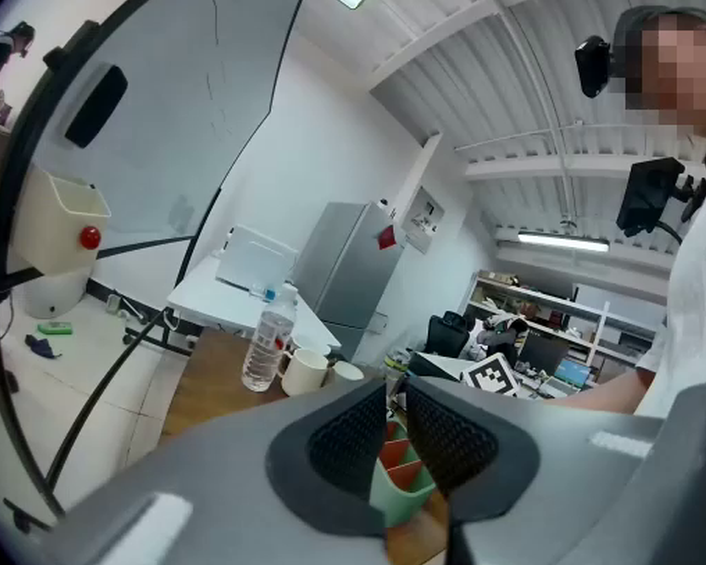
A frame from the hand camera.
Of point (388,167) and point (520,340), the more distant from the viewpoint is point (388,167).
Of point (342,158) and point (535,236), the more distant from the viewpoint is point (535,236).
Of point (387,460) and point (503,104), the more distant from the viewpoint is point (503,104).
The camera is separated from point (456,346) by 6.4 feet.
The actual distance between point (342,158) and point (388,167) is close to 1.7 feet.
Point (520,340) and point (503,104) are 7.0 feet apart.
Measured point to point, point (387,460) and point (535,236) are 10.3 feet apart.
